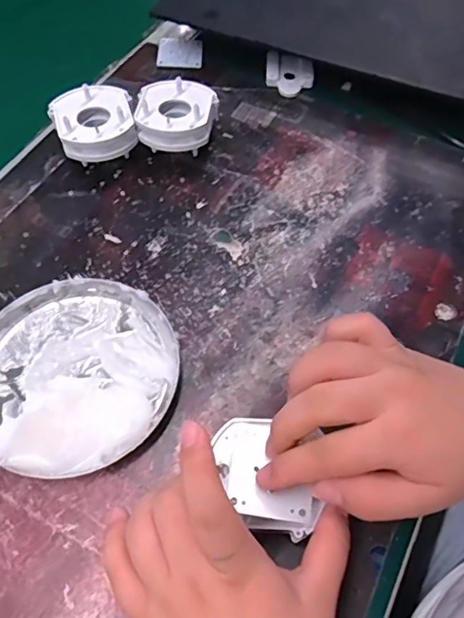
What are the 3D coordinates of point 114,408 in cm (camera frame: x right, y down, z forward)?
(-6.9, 5.8, 29.9)

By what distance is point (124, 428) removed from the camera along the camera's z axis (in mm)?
293

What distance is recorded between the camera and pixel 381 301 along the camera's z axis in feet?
1.141

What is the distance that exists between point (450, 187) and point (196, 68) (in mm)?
260

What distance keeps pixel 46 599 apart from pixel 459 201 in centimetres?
39.0

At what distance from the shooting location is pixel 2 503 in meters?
0.290

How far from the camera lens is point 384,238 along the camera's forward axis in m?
0.379

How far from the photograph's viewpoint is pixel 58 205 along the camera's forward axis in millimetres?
397

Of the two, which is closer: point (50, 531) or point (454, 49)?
point (50, 531)

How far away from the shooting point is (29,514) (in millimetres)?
287

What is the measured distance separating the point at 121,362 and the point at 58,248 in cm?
11.1

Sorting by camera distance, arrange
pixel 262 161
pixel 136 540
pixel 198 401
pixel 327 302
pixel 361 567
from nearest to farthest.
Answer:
pixel 136 540
pixel 361 567
pixel 198 401
pixel 327 302
pixel 262 161

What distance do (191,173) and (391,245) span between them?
17.1 centimetres

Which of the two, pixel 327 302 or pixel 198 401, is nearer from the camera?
pixel 198 401

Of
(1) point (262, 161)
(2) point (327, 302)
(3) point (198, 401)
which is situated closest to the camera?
(3) point (198, 401)

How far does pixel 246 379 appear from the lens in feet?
1.061

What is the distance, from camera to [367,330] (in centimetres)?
25.0

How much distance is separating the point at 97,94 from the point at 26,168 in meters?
0.084

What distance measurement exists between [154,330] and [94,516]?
0.119 metres

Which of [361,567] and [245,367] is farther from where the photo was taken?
[245,367]

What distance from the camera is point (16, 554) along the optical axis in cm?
27.8

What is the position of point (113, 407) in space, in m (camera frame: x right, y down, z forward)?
(-0.069, 0.058, 0.299)

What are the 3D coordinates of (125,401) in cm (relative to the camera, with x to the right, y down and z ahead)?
(-6.4, 5.6, 30.6)
